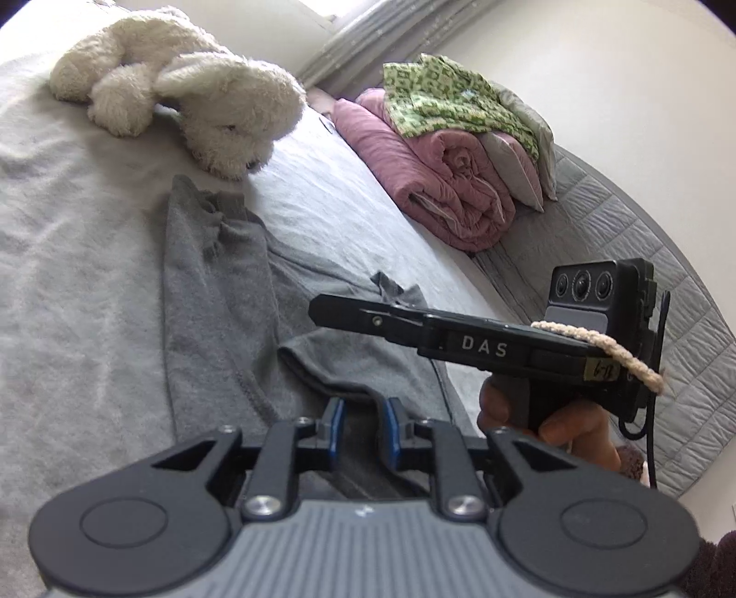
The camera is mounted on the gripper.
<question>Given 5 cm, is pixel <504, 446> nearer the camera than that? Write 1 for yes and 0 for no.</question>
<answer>0</answer>
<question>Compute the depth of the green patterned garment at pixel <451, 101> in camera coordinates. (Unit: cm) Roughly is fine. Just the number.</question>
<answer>87</answer>
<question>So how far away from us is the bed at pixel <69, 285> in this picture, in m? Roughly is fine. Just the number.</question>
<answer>0.11</answer>
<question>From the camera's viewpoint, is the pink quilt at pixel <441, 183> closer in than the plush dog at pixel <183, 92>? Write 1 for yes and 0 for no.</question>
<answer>0</answer>
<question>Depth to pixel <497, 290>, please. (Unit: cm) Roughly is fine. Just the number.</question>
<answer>106</answer>
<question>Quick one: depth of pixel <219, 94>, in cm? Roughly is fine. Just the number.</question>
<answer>22</answer>
